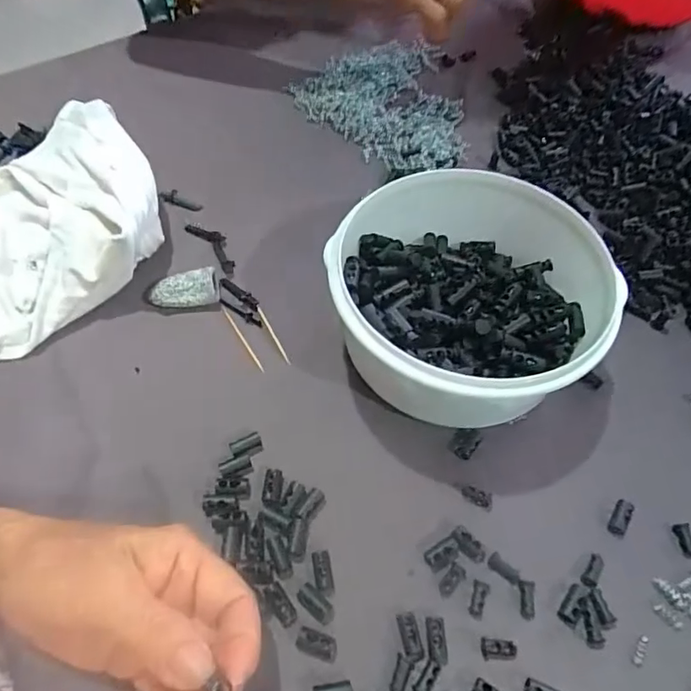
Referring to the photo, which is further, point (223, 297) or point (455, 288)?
point (223, 297)

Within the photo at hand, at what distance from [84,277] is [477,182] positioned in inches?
10.44

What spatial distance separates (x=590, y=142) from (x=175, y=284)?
0.358 meters

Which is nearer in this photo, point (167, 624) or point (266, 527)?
point (167, 624)

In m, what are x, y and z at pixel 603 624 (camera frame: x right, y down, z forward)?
(0.131, 0.142, 0.268)

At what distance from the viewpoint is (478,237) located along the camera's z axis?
1.239 feet

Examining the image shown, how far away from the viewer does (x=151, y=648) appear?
0.697 ft

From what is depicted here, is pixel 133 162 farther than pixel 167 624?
Yes

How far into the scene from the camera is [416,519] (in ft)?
0.985

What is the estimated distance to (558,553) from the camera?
28.7 cm

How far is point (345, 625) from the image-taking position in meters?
0.267

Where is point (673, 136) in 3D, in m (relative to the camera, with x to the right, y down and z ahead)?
(0.267, -0.170, 0.430)

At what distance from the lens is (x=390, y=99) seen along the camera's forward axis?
50.6cm

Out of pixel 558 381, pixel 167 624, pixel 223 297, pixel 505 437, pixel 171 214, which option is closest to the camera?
pixel 167 624

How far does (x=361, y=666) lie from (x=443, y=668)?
0.040 metres

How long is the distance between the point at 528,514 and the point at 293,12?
1.832 ft

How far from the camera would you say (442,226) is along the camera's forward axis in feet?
1.236

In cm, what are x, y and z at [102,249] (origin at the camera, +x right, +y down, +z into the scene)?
(-15.7, -6.2, 34.3)

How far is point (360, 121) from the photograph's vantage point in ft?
1.579

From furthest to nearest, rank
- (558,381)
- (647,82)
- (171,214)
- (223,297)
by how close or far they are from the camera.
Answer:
(647,82) → (171,214) → (223,297) → (558,381)

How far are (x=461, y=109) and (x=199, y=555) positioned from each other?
44.8 centimetres

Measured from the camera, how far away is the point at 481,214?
363mm

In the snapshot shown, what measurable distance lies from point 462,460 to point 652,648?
0.419 feet
